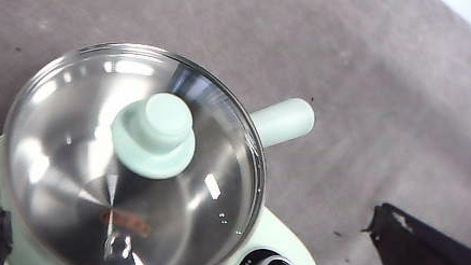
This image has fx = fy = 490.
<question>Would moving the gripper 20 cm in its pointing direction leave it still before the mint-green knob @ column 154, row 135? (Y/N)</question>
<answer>N.</answer>
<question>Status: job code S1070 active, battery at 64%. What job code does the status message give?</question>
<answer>S1070</answer>
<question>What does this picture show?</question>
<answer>A shiny metal pot with a clear lid and a mint-green knob and handle sits on a mint-green base above a greyish surface, with dark gripper parts at the edges.</answer>
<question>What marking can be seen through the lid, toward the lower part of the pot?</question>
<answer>A blurry orange-red mark</answer>
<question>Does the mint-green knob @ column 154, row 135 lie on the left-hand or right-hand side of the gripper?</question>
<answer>Left.</answer>
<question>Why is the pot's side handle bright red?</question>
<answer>It isn't red; it's mint green.</answer>
